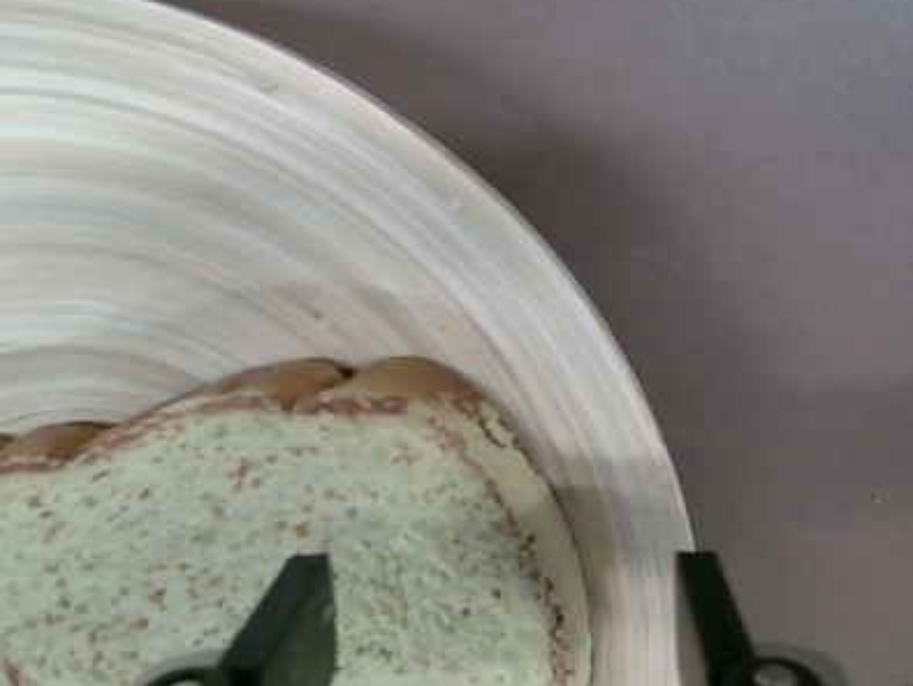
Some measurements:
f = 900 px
| Fingers up or down in cam image for the plate @ (x=96, y=202) | Up |
| the bread @ (x=110, y=552) horizontal side vs hand | Left |
| the bread @ (x=110, y=552) along-axis offset from the jaw tips | 1.4 in |
| required lateral move for the plate @ (x=96, y=202) | Left |
| viewer distance to the plate @ (x=96, y=202) | 7.7 in |
